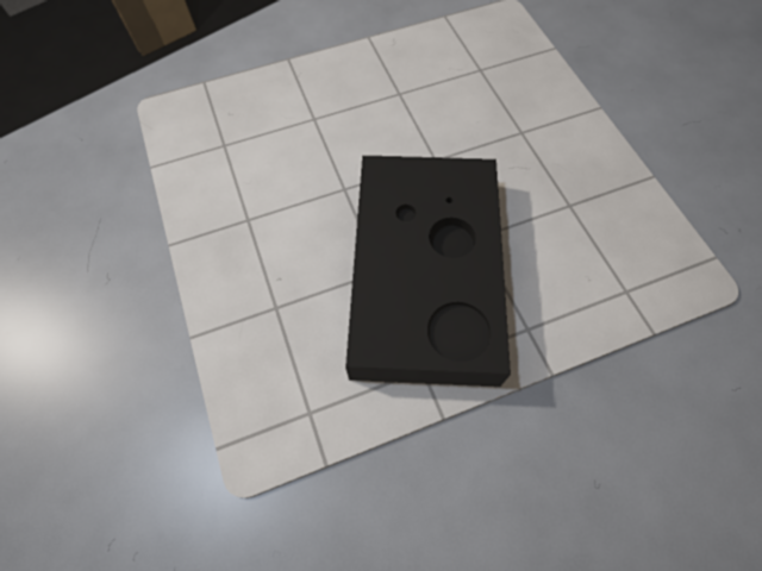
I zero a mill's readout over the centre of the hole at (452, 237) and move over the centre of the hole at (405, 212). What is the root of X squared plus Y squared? ~2.8cm
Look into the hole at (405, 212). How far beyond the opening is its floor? ~0.4cm
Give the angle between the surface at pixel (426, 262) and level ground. ~0°
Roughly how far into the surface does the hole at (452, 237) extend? ~0.8cm
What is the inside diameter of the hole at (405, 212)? ~1.1cm
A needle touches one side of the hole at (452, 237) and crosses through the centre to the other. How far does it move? ~2.4cm
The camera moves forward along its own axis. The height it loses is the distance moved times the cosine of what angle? ~25°
